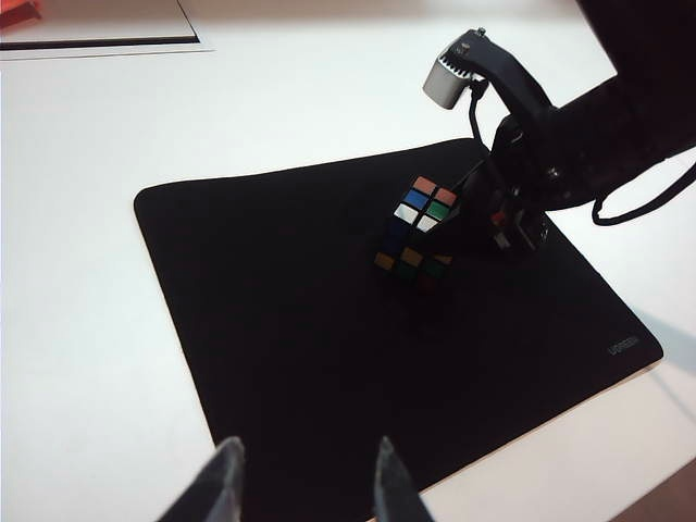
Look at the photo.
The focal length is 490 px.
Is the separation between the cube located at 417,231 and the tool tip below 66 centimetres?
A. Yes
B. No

A.

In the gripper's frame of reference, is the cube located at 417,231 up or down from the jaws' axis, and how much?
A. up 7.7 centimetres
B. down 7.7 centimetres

B.

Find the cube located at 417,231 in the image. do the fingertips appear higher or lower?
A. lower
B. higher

A.

